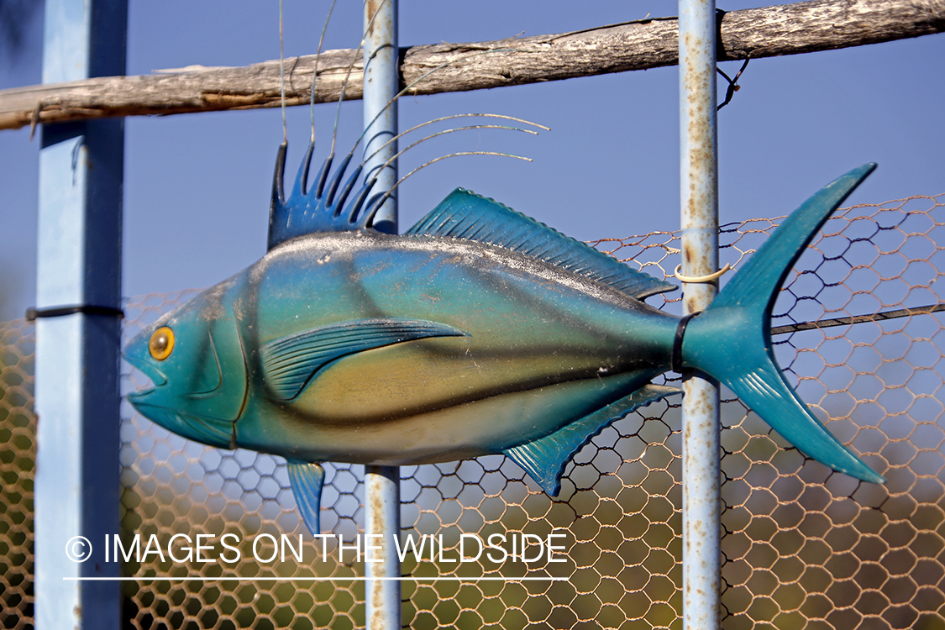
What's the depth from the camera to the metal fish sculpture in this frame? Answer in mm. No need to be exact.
1142
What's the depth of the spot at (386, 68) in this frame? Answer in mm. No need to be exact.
1276
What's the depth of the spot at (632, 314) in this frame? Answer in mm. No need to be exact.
1099
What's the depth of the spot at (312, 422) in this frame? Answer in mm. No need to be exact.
1189
